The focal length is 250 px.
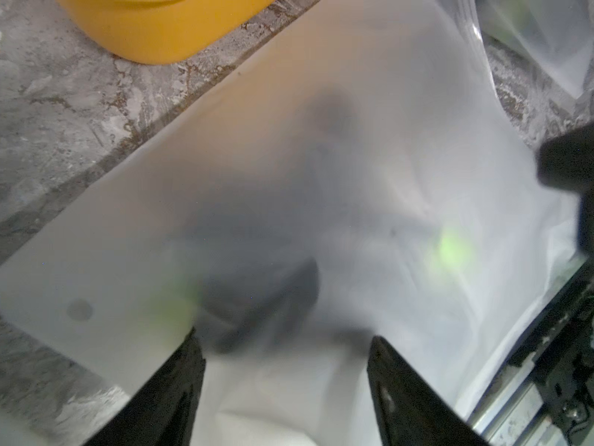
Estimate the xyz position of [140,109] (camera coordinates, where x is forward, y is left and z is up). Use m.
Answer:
(0.136, 0.090, 0.061)

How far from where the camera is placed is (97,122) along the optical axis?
0.425 feet

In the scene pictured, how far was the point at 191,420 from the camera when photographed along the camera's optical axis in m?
0.088

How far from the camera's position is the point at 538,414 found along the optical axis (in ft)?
0.764

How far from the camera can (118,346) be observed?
0.130 meters

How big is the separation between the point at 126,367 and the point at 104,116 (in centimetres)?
12.7

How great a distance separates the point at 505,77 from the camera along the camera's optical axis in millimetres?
239

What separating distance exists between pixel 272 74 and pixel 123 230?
0.129 m

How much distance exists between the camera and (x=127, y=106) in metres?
0.134

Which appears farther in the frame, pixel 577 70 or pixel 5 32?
pixel 577 70

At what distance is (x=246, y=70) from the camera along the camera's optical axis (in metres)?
0.157

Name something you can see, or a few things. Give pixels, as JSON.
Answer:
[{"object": "dark eggplant", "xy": [260, 294]}]

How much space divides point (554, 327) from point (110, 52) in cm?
40.0

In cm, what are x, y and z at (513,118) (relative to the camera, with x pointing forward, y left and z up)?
(24.0, -20.4, 9.3)

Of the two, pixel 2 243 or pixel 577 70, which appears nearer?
pixel 2 243

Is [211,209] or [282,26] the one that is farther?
[282,26]

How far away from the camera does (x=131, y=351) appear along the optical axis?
0.131 meters

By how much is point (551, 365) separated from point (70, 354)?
1.162 feet
